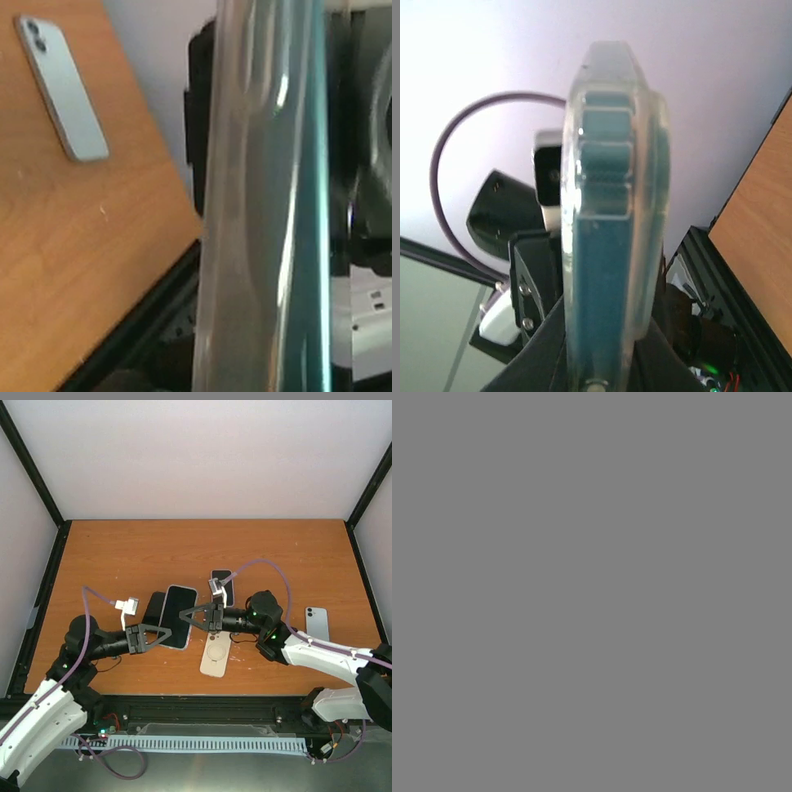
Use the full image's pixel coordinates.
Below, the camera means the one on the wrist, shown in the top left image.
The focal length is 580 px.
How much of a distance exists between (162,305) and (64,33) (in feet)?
1.016

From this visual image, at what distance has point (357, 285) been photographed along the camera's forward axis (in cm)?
47.0

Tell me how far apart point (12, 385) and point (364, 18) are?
338 millimetres

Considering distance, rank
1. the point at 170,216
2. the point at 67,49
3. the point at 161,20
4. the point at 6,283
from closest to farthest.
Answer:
1. the point at 6,283
2. the point at 67,49
3. the point at 170,216
4. the point at 161,20

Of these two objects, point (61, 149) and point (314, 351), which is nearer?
point (314, 351)

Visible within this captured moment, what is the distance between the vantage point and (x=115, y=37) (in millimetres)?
759

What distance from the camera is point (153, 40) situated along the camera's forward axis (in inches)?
31.15

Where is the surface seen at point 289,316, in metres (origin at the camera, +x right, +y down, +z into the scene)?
(0.011, 0.014, 0.067)

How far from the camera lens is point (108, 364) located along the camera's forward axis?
1.602 ft

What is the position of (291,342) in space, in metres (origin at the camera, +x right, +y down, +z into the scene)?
(0.011, 0.017, 0.066)

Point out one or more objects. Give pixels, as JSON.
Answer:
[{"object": "clear case", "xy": [249, 133]}]

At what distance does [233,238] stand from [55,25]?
23.09 inches

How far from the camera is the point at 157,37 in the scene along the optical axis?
2.591 feet

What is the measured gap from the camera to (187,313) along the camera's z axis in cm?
63.8

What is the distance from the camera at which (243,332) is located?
0.068m

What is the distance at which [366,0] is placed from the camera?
0.602 ft

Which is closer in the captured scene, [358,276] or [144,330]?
[358,276]
